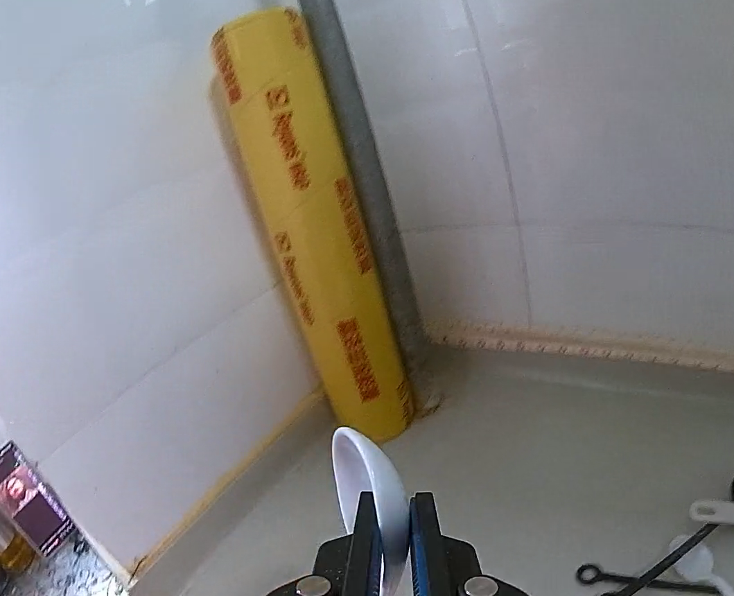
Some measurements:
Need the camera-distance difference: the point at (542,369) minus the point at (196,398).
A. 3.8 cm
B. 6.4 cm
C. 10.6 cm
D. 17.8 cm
C

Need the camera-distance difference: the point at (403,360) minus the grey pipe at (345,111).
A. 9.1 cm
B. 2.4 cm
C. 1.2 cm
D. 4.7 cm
A

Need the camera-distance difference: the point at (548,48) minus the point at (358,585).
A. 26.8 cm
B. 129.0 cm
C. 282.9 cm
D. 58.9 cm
A

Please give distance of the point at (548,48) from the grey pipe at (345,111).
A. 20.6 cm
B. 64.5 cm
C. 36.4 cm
A

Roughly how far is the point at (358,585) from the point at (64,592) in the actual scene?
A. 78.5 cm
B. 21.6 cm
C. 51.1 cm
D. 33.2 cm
C

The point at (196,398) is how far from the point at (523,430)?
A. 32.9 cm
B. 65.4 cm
A

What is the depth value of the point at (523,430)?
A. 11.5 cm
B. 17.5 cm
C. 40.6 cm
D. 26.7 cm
C

